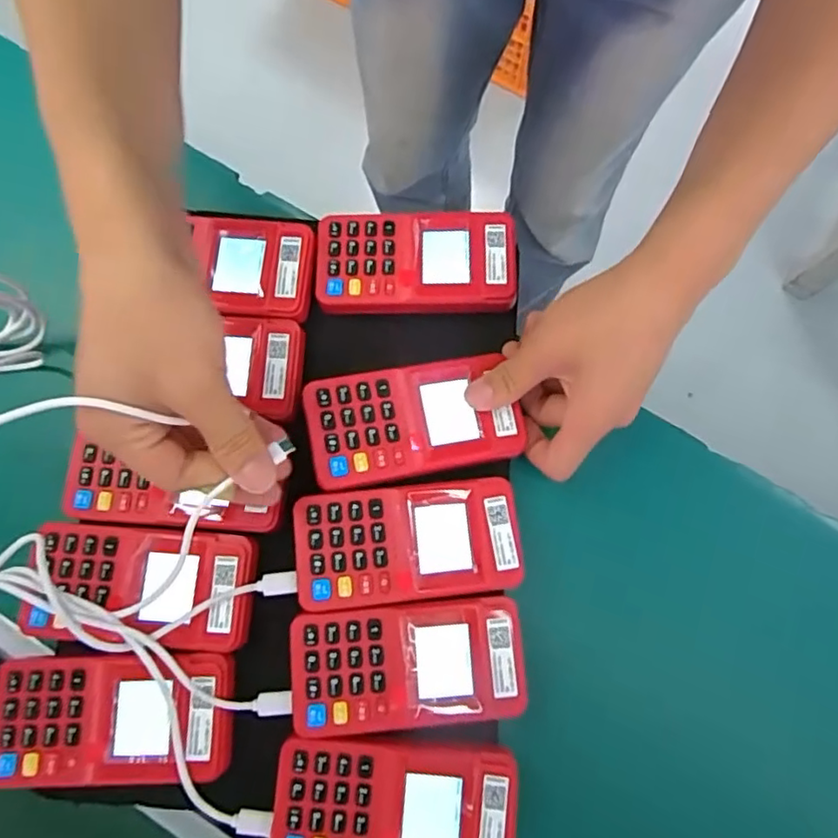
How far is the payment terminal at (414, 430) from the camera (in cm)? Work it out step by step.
Endpoints: (308, 440), (519, 405)
Physical span ≈ 11.9 cm
Span in pixels = √((519 - 308)² + (440 - 405)²) = 214 px
Focal length ≈ 600 px
Distance = focal length × physical span / span in pixels = 600 × 11.9 / 214 = 33.4 cm
